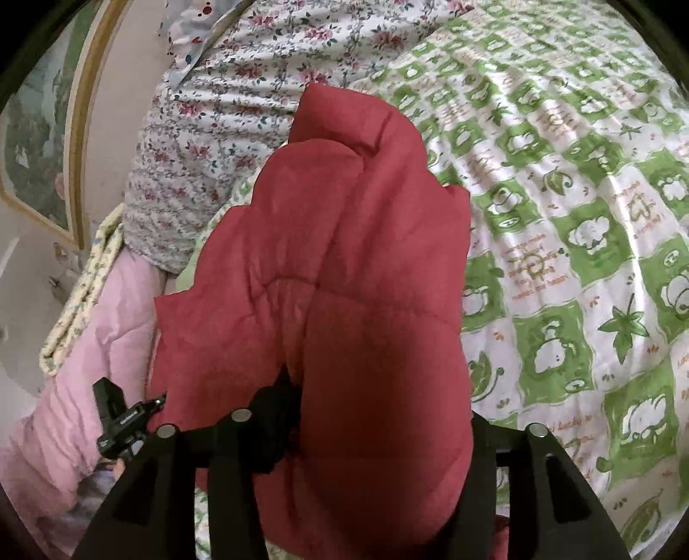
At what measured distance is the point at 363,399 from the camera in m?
0.078

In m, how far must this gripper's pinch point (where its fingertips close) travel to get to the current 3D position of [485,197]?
0.137

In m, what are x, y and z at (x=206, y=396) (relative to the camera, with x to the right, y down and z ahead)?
(-0.073, 0.053, 0.114)

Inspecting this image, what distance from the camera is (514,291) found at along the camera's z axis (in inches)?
4.87

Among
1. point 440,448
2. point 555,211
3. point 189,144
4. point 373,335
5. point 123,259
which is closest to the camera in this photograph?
point 440,448

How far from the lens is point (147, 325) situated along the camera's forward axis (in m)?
0.701

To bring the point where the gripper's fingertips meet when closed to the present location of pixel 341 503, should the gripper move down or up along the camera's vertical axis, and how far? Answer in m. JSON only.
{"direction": "down", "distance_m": 0.030}

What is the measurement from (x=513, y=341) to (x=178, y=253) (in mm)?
788

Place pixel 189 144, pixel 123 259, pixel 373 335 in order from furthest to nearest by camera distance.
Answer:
pixel 123 259, pixel 189 144, pixel 373 335

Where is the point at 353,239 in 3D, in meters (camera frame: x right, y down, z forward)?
(0.002, -0.020, 0.100)

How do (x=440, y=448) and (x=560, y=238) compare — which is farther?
(x=560, y=238)

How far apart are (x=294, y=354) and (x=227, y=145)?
18.95 inches

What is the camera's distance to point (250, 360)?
0.116 m

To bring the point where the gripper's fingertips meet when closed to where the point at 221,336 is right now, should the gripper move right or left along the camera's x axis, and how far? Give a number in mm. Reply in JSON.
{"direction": "left", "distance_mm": 67}

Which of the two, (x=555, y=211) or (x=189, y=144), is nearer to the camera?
(x=555, y=211)

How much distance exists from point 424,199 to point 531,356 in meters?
0.093

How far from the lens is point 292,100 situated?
353mm

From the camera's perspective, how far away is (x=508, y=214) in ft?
0.449

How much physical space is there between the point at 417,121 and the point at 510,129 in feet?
0.355

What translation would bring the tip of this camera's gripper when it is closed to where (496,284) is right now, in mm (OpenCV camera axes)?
(83, -41, 5)

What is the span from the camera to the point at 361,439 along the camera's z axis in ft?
0.240

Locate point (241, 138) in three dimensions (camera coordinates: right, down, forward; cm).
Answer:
(-19.9, -28.7, 40.4)

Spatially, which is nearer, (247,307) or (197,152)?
(247,307)

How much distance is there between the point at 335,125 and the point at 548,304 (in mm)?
146

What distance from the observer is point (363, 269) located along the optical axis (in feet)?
0.309

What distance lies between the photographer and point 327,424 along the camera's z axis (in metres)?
0.082

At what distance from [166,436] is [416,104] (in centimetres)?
32.9
